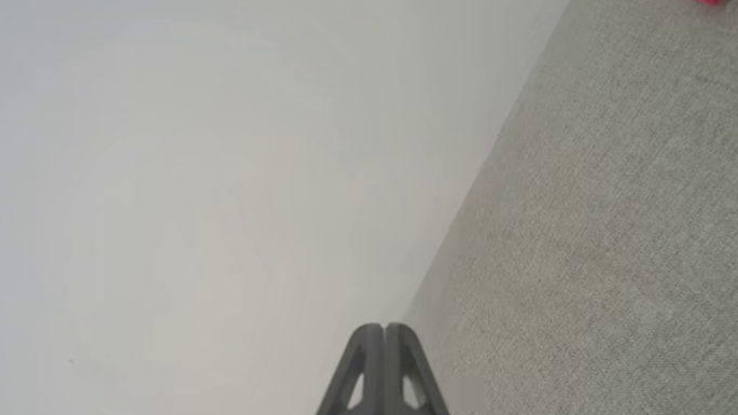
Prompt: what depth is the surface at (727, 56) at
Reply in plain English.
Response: The surface at (727, 56) lies at roughly 0.193 m from the camera.

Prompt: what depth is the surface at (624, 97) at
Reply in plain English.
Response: The surface at (624, 97) lies at roughly 0.244 m from the camera.

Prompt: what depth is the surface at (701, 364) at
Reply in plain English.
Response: The surface at (701, 364) lies at roughly 0.160 m from the camera.

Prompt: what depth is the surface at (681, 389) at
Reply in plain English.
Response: The surface at (681, 389) lies at roughly 0.164 m from the camera.

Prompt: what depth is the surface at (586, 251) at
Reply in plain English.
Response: The surface at (586, 251) lies at roughly 0.231 m from the camera.

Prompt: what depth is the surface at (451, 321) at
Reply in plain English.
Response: The surface at (451, 321) lies at roughly 0.341 m from the camera.

